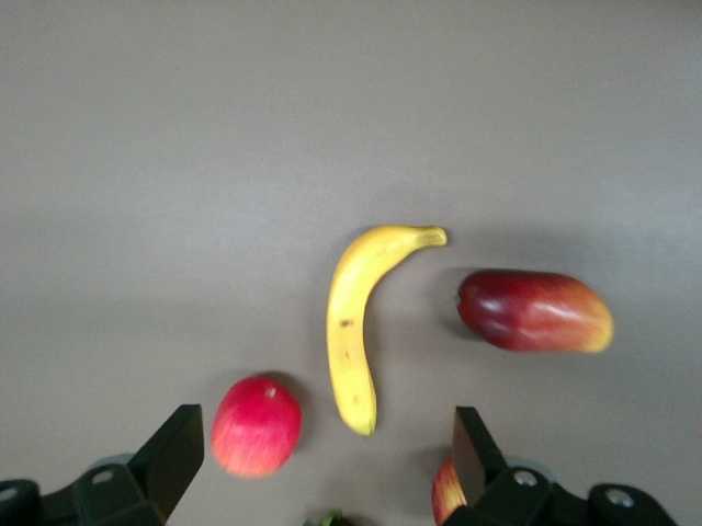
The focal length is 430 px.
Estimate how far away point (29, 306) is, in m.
0.414
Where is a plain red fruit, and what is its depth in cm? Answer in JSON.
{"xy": [255, 426], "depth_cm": 33.9}
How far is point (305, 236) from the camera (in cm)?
38.3
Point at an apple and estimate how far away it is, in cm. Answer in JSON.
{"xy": [442, 495], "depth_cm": 34.8}
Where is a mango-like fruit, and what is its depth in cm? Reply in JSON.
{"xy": [533, 310], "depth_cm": 31.6}
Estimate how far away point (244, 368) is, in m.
0.399
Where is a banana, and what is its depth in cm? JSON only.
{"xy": [358, 329], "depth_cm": 35.2}
